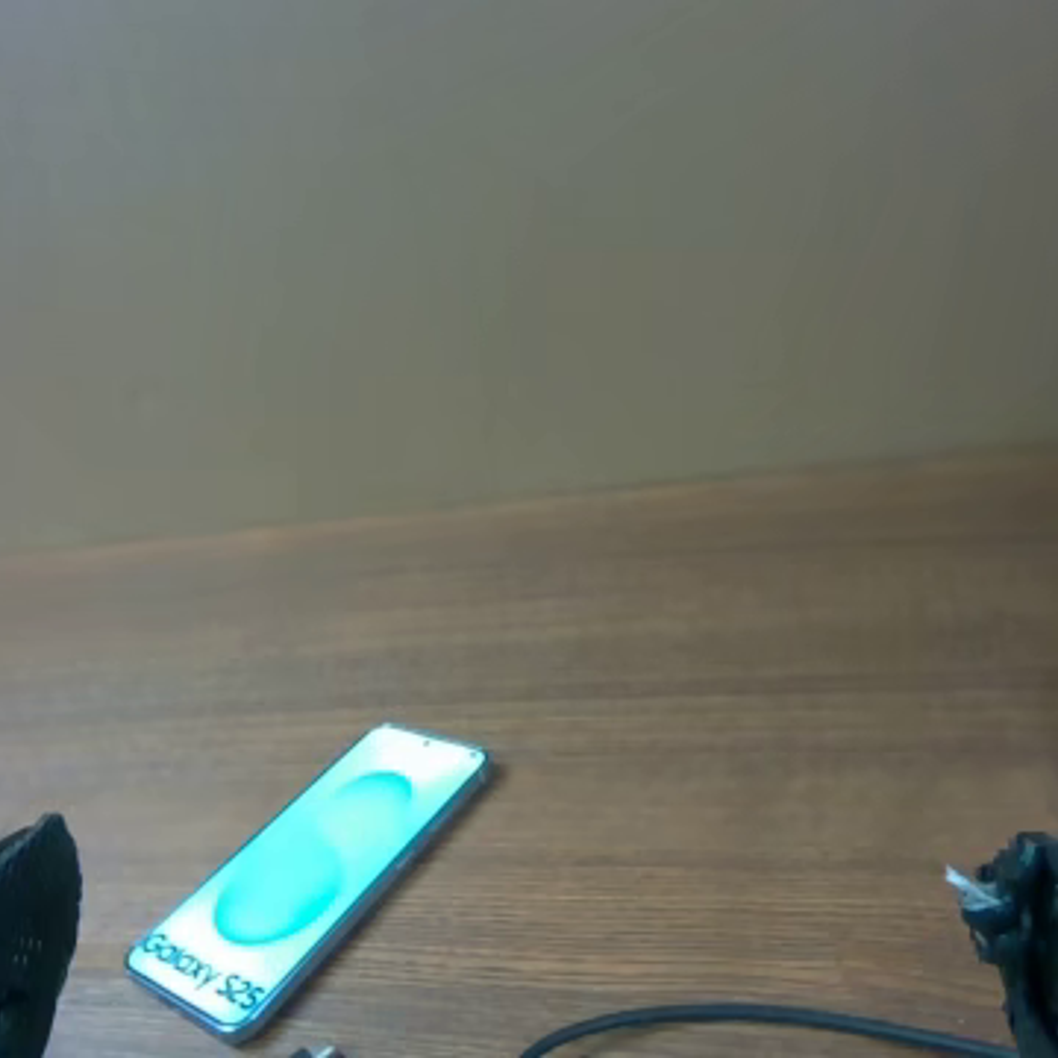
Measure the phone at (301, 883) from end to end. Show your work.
Real span ≈ 14.1 cm
Endpoints: (179, 1006), (445, 740)
Span in pixels = √((445 - 179)² + (1006 - 740)²) = 376 px
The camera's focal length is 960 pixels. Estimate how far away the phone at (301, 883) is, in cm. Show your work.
Depth = focal length × real span / span in pixels = 960 × 14.1 / 376 = 36.0 cm
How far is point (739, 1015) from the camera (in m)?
0.277
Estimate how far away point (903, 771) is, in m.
0.352
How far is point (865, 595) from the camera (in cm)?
46.3
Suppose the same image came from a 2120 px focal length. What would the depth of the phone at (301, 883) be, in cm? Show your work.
Depth = focal length × real span / span in pixels = 2120 × 14.1 / 376 = 79.5 cm
